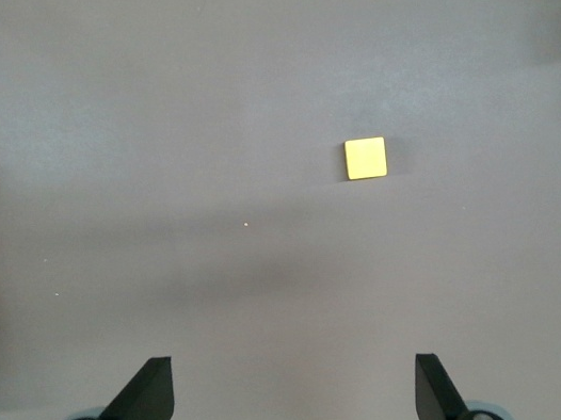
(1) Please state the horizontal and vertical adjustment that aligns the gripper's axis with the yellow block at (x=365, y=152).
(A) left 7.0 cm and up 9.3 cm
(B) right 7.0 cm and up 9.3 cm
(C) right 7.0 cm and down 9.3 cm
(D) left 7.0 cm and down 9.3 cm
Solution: B
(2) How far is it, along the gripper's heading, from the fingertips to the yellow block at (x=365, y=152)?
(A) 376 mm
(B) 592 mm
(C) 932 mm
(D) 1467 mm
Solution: A
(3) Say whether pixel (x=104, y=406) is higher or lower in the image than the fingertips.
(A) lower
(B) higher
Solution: A
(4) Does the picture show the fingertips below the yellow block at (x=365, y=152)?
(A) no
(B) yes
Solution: B
